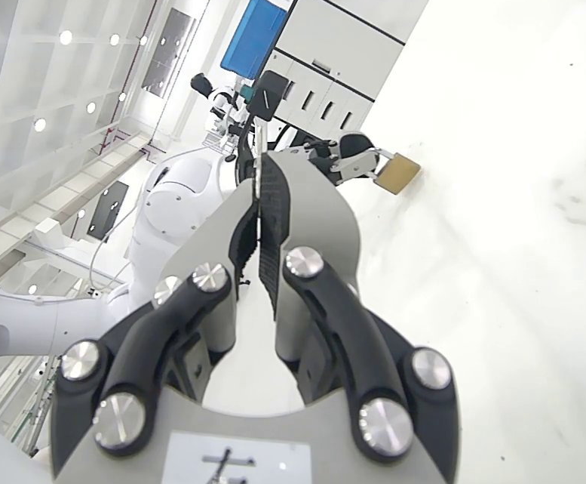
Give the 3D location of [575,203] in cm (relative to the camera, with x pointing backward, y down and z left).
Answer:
(-24.4, -2.4, -17.0)

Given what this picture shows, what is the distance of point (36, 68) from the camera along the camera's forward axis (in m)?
3.418

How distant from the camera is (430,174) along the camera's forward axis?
1.326 feet

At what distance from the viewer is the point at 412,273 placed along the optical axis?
379 millimetres

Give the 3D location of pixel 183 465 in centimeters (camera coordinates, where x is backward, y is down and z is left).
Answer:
(-5.7, 3.3, 1.6)

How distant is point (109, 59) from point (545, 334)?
583.3 centimetres

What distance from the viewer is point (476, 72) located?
0.383 m

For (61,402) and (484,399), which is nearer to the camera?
(61,402)

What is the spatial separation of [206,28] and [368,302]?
5.840m

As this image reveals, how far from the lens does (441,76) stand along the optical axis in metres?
0.446

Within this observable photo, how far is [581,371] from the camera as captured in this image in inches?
8.45

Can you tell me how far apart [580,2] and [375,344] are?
352mm

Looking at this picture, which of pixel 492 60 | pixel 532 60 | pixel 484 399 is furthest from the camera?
pixel 492 60

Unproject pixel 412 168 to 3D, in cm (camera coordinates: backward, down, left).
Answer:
(-42.0, -8.2, -12.9)

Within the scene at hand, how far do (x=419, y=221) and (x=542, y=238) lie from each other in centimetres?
14.2

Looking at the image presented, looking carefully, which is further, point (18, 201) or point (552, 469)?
point (18, 201)

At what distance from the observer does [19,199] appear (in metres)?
4.209

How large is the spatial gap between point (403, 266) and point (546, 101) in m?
0.188

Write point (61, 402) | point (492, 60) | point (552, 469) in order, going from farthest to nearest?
1. point (492, 60)
2. point (552, 469)
3. point (61, 402)

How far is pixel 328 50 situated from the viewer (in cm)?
171.6

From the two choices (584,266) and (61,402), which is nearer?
(61,402)

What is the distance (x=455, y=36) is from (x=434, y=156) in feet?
0.558

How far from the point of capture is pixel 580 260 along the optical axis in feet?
0.760
